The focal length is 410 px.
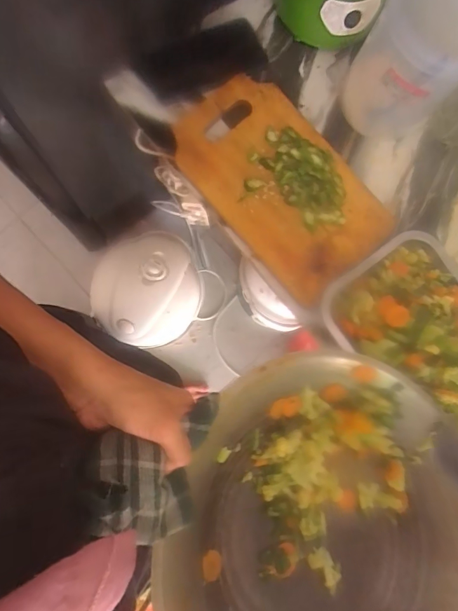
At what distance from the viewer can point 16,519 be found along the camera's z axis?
7.66 inches

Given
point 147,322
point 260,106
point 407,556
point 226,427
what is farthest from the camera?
point 147,322

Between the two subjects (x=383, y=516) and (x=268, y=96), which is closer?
(x=383, y=516)

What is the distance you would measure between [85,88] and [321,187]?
51.1 cm

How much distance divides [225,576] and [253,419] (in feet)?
0.492

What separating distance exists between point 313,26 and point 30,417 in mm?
544

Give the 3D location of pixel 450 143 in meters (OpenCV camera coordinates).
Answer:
(0.311, -0.228, 0.559)

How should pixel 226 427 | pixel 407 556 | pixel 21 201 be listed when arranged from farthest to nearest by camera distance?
pixel 21 201, pixel 407 556, pixel 226 427

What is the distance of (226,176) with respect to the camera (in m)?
0.520

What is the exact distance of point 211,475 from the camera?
41.7cm

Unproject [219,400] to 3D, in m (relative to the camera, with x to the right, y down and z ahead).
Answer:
(-0.009, 0.089, 0.389)

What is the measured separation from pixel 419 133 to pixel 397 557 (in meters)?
0.535

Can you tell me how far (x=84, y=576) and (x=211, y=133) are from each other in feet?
1.597

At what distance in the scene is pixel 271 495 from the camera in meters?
0.461

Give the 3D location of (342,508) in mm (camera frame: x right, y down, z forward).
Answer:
(134, 241, 488)

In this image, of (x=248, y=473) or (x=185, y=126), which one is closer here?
(x=248, y=473)

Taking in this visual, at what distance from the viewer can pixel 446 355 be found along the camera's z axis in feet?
1.516

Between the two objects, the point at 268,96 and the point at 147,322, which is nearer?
the point at 268,96

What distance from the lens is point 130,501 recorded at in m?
0.303

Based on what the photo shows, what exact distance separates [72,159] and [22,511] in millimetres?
858

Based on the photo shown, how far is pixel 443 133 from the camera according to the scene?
517mm

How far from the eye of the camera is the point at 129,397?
1.020 ft

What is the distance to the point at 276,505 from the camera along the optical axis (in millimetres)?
462
